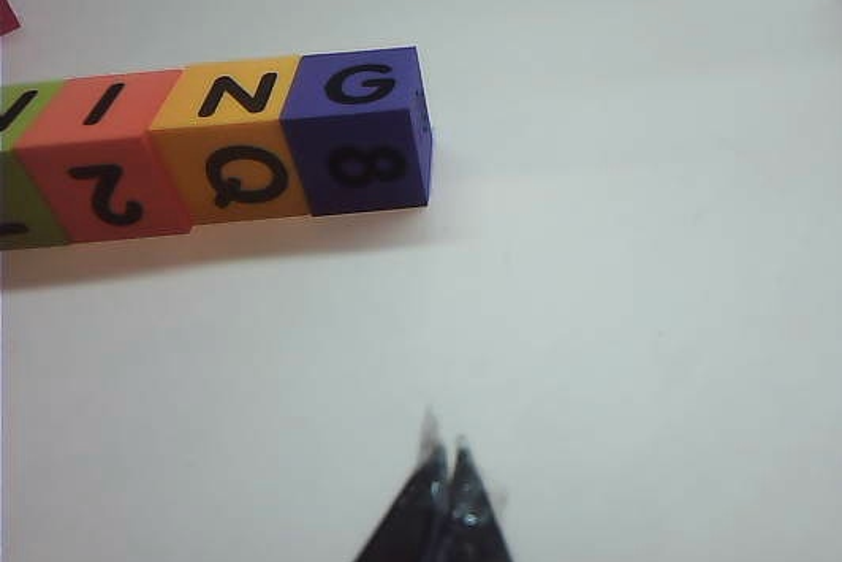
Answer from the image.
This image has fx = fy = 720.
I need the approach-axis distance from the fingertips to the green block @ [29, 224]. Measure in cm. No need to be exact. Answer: 19 cm
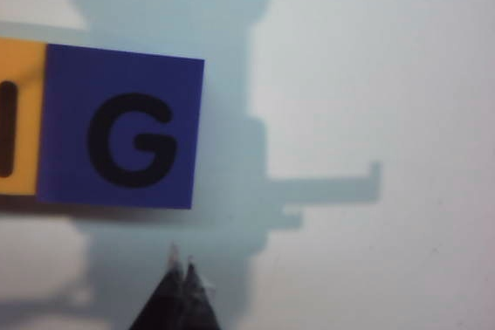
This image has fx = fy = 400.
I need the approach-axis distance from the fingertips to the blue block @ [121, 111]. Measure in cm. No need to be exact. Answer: 6 cm
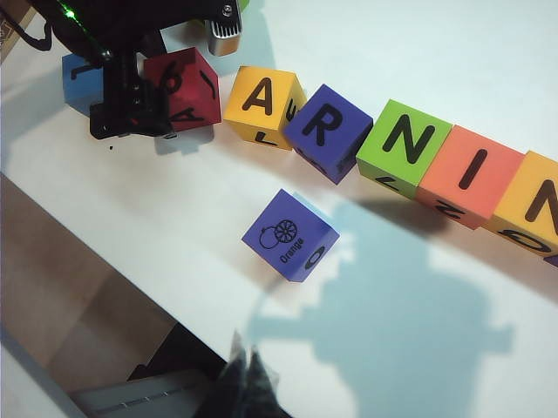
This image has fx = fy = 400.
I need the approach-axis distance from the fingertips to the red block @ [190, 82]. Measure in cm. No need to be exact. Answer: 30 cm
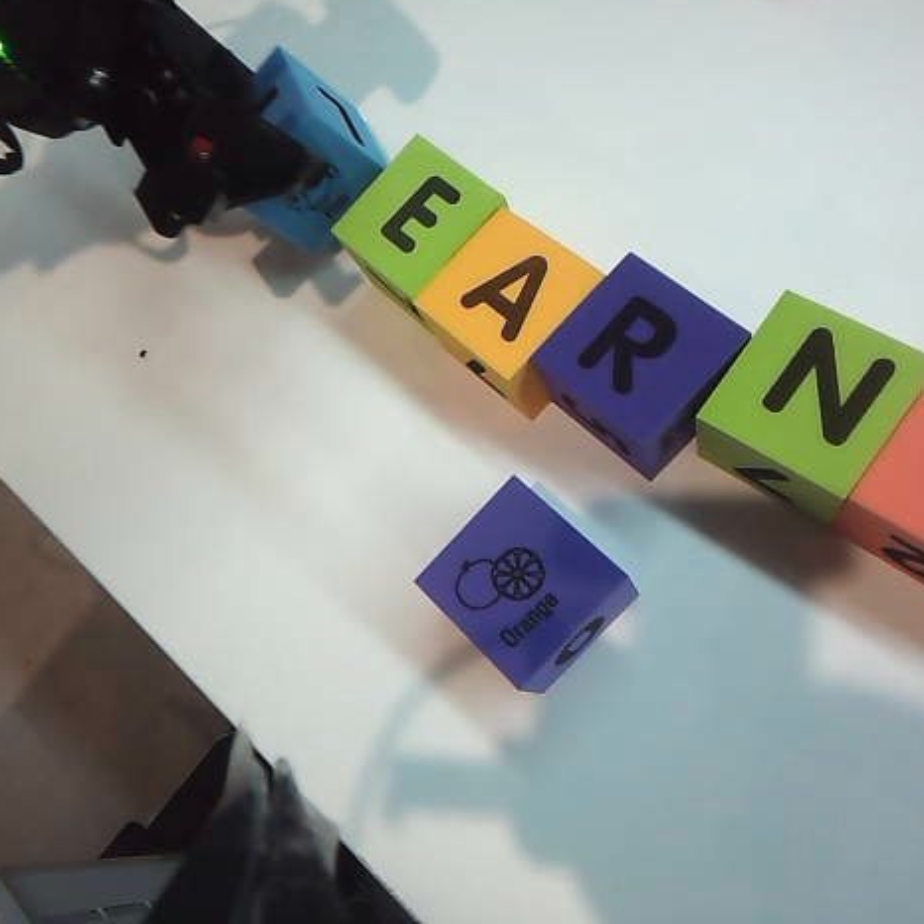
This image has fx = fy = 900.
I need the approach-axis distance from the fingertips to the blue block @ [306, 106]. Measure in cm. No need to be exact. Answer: 29 cm
